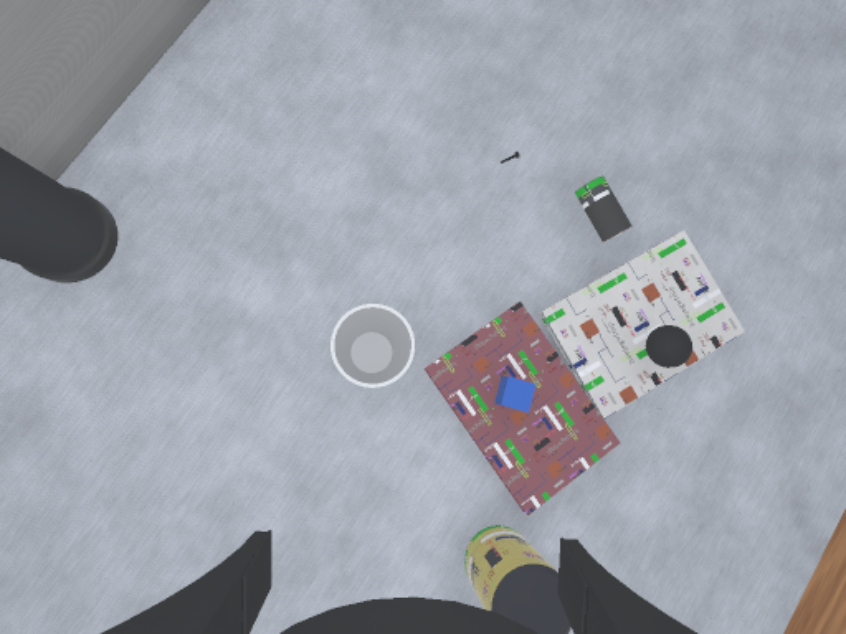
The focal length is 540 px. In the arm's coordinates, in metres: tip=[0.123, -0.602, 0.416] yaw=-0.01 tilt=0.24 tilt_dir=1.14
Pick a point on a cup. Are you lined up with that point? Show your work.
Cup: pixel (372, 345)
Where the gripper would land: (379, 428)
Error right in the image ≈ -0.010 m
Error up in the image ≈ 0.082 m
Image right, in the arm's axes = (cos(yaw), sin(yaw)) = (cos(-0.01), sin(-0.01)) = (1.000, -0.010)
Image up, in the arm's axes = (-sin(yaw), cos(yaw)) = (0.010, 1.000)
Move = error right × image right + error up × image up = -0.010 × (1.000, -0.010) + 0.082 × (0.010, 1.000) = (-0.009, 0.082) m
Target = tip + move = (0.123, -0.602) + (-0.009, 0.082) = (0.114, -0.520) m
Length of the move = √((-0.009)² + 0.082²) = 0.082 m
Lined up (within 0.02 m)? 0.082 ≥ 0.02, so no
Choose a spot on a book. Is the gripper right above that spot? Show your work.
Book: pixel (513, 436)
Where the gripper would land: (379, 428)
Error right in the image ≈ 0.131 m
Error up in the image ≈ -0.005 m
Image right, in the arm's axes = (cos(yaw), sin(yaw)) = (cos(-0.01), sin(-0.01)) = (1.000, -0.010)
Image up, in the arm's axes = (-sin(yaw), cos(yaw)) = (0.010, 1.000)
Move = error right × image right + error up × image up = 0.131 × (1.000, -0.010) + (-0.005) × (0.010, 1.000) = (0.131, -0.006) m
Target = tip + move = (0.123, -0.602) + (0.131, -0.006) = (0.254, -0.608) m
Length of the move = √(0.131² + (-0.006)²) = 0.131 m
Lined up (within 0.02 m)? 0.131 ≥ 0.02, so no
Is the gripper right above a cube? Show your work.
Cube: pixel (514, 393)
Where the gripper would land: (379, 428)
Error right in the image ≈ 0.125 m
Error up in the image ≈ 0.037 m
Image right, in the arm's axes = (cos(yaw), sin(yaw)) = (cos(-0.01), sin(-0.01)) = (1.000, -0.010)
Image up, in the arm's axes = (-sin(yaw), cos(yaw)) = (0.010, 1.000)
Move = error right × image right + error up × image up = 0.125 × (1.000, -0.010) + 0.037 × (0.010, 1.000) = (0.125, 0.036) m
Target = tip + move = (0.123, -0.602) + (0.125, 0.036) = (0.248, -0.566) m
Length of the move = √(0.125² + 0.036²) = 0.130 m
Lined up (within 0.02 m)? 0.130 ≥ 0.02, so no
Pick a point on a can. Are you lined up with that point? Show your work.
Can: pixel (516, 580)
Where the gripper would land: (379, 428)
Error right in the image ≈ 0.104 m
Error up in the image ≈ -0.102 m
Image right, in the arm's axes = (cos(yaw), sin(yaw)) = (cos(-0.01), sin(-0.01)) = (1.000, -0.010)
Image up, in the arm's axes = (-sin(yaw), cos(yaw)) = (0.010, 1.000)
Move = error right × image right + error up × image up = 0.104 × (1.000, -0.010) + (-0.102) × (0.010, 1.000) = (0.103, -0.103) m
Target = tip + move = (0.123, -0.602) + (0.103, -0.103) = (0.226, -0.705) m
Length of the move = √(0.103² + (-0.103)²) = 0.146 m
Lined up (within 0.02 m)? 0.146 ≥ 0.02, so no
